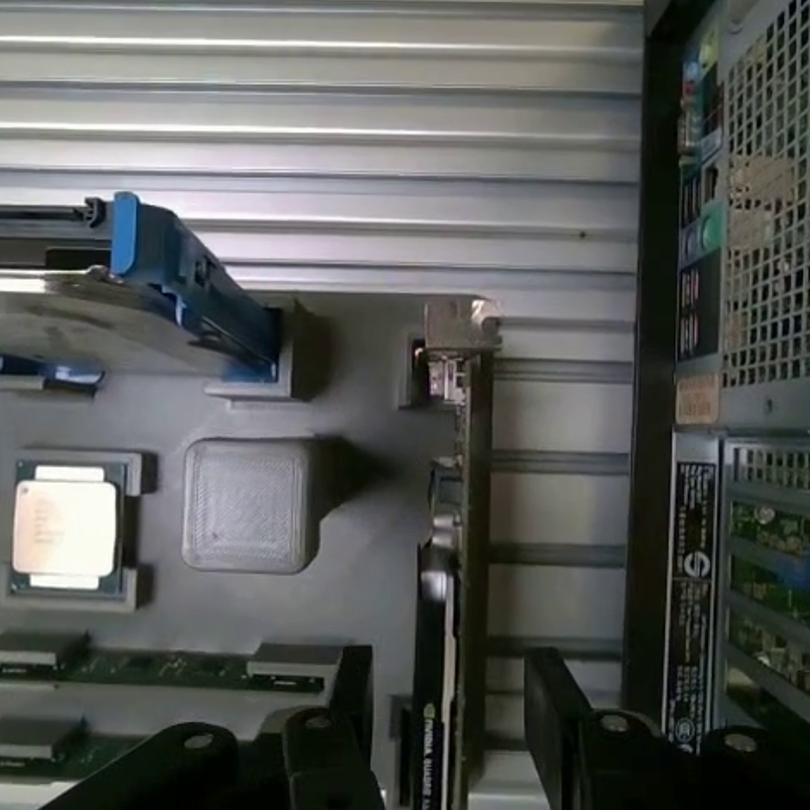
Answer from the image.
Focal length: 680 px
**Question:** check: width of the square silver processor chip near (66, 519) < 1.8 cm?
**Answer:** No

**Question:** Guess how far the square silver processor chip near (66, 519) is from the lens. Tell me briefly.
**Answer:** 27.3 cm.

